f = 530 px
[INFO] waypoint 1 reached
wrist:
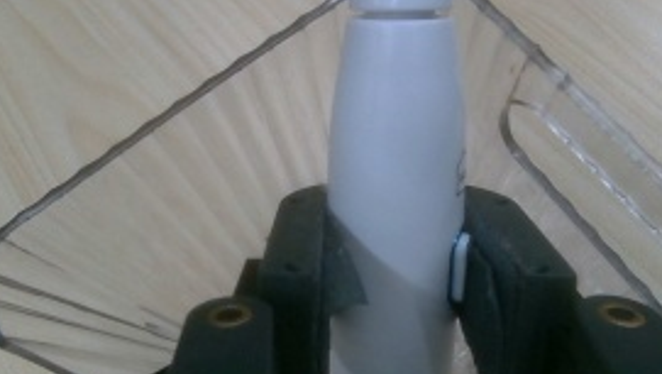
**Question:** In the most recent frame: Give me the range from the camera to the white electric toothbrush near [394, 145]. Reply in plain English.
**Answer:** Estimated at 8.2 centimetres.

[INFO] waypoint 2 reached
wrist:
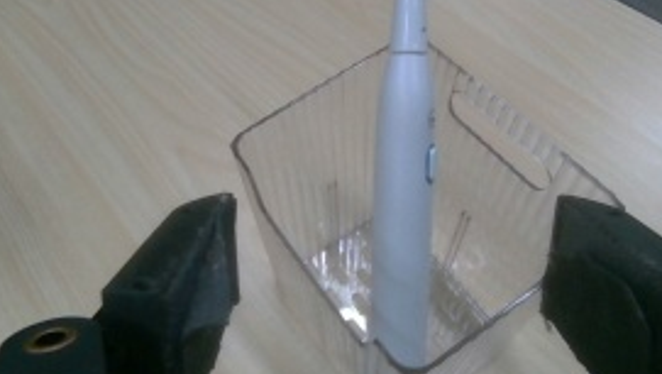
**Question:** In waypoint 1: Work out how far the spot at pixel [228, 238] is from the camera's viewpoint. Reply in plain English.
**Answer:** It's 19.4 centimetres away.

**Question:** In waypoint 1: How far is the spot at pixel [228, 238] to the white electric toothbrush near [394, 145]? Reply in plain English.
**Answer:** Estimated: 12.3 centimetres.

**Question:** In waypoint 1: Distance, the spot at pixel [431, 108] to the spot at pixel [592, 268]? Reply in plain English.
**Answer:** Roughly 13.0 centimetres.

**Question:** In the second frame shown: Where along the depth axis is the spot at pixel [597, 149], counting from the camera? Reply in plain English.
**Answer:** 33.2 centimetres from the camera.

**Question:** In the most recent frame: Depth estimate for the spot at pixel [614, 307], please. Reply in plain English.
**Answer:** Around 7.7 centimetres.

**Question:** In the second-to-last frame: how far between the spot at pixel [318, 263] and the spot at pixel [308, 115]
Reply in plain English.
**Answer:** Just about 14.2 centimetres.

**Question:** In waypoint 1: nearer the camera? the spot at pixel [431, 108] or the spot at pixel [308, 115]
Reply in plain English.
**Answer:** The spot at pixel [431, 108] is nearer.

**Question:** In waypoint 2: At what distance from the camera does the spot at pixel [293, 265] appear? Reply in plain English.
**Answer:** Depth: 19.8 centimetres.

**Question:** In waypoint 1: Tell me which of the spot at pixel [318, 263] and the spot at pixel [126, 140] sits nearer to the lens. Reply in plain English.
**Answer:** The spot at pixel [318, 263] is closer.

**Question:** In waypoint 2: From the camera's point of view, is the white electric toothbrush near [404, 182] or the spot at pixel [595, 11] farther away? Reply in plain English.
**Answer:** Farther: the spot at pixel [595, 11]

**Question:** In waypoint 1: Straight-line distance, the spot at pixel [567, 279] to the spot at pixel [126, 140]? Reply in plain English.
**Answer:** About 18.5 centimetres apart.

